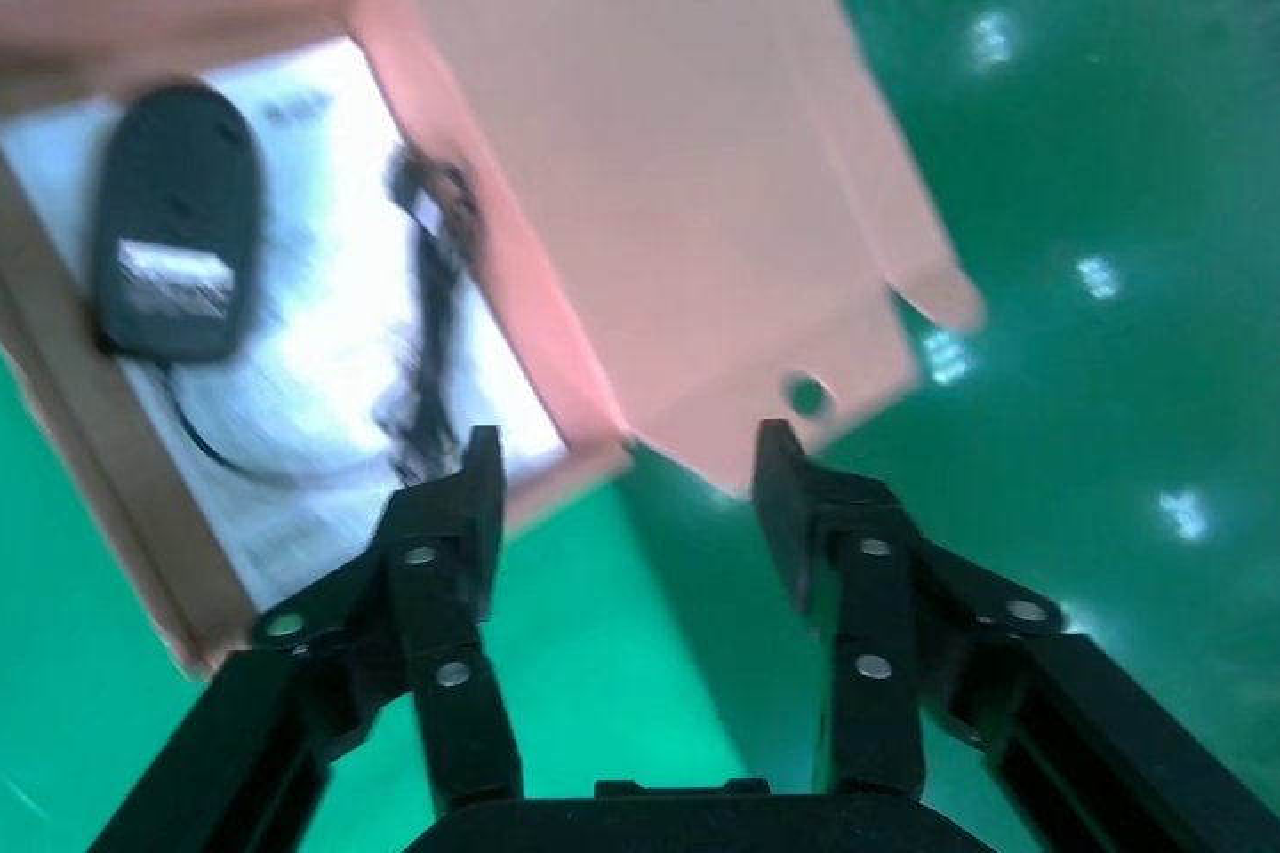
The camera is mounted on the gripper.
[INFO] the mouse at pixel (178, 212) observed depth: 30 centimetres
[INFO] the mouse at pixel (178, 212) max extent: 12 centimetres
